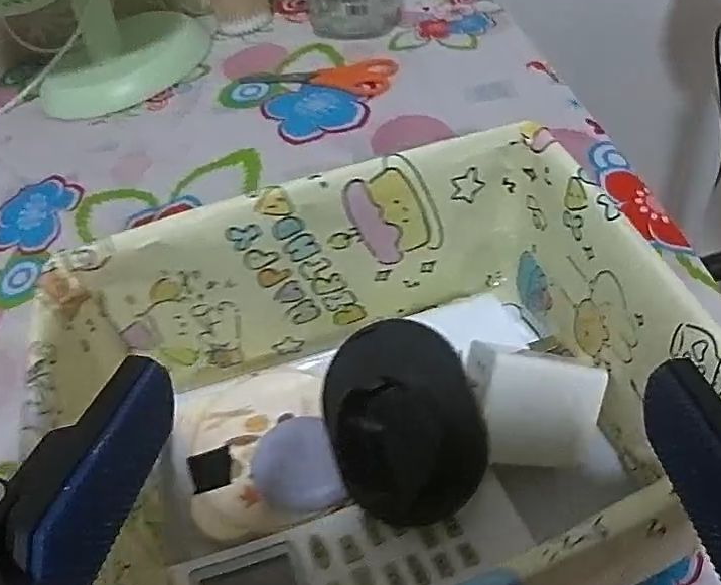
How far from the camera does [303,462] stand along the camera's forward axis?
0.222 meters

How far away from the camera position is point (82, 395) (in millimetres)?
194

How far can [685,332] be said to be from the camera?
0.520 ft

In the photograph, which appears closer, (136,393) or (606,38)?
(136,393)

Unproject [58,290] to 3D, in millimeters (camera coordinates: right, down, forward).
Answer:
(-106, 2, 201)

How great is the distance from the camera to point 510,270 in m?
0.264

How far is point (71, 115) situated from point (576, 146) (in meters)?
0.405

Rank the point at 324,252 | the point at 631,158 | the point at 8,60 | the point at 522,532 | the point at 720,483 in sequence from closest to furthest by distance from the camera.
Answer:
1. the point at 720,483
2. the point at 522,532
3. the point at 324,252
4. the point at 8,60
5. the point at 631,158

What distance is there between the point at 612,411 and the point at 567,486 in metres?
0.032

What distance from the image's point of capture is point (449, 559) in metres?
0.189

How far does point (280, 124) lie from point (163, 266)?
0.230 m

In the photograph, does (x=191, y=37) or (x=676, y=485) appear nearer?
(x=676, y=485)

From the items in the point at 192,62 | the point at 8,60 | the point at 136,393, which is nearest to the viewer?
the point at 136,393

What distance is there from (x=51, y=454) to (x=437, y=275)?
18.9 cm

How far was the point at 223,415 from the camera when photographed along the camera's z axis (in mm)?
253

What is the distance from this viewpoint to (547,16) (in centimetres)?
64.8

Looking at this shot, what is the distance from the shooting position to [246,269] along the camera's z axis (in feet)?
0.746

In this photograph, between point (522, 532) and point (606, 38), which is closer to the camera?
point (522, 532)

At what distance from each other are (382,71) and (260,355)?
0.918 ft

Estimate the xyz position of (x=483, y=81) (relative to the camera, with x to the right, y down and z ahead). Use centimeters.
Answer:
(8.9, -15.3, 42.6)

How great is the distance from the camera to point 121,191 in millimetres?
397

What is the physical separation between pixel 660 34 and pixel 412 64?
1.443 ft

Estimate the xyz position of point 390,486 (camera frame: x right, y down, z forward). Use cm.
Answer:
(0.9, 6.3, 19.4)
